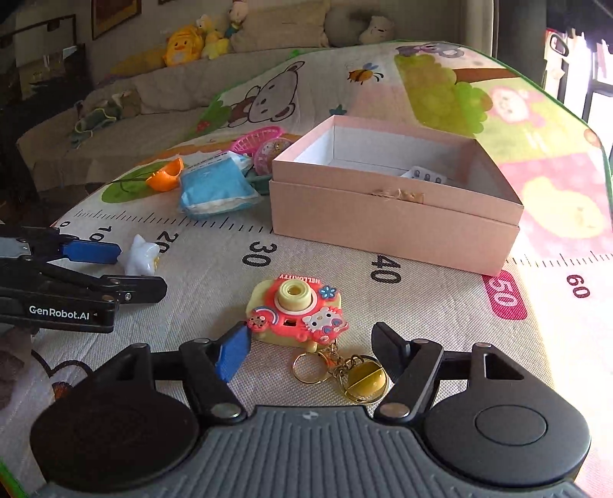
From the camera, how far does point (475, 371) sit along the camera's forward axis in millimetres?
68

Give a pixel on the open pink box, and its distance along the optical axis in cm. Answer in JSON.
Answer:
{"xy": [391, 215], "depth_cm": 20.1}

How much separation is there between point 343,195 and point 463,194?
3.44 inches

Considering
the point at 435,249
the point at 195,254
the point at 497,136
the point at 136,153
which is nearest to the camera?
the point at 435,249

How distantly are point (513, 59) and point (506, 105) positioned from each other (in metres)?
0.620

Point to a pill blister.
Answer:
(425, 176)

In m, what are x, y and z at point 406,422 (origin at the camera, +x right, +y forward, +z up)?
(0.021, 0.053, -0.036)

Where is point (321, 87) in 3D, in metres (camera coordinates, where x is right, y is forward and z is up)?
(0.025, 0.564, 0.385)

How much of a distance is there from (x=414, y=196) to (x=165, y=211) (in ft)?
0.846

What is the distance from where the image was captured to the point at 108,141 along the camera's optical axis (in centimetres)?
96.9

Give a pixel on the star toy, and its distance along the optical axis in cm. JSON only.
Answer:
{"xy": [140, 255], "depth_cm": 19.6}

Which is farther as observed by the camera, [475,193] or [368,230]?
[368,230]

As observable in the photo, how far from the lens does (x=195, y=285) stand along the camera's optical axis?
0.661 ft

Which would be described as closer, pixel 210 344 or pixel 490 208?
pixel 210 344

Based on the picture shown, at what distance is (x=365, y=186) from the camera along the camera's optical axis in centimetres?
19.6

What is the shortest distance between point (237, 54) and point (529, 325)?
1443 mm

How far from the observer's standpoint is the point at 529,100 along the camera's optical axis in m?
0.333

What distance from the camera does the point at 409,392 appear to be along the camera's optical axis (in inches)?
2.46

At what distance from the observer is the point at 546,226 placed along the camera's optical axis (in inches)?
9.67

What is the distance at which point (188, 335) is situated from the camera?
166 millimetres
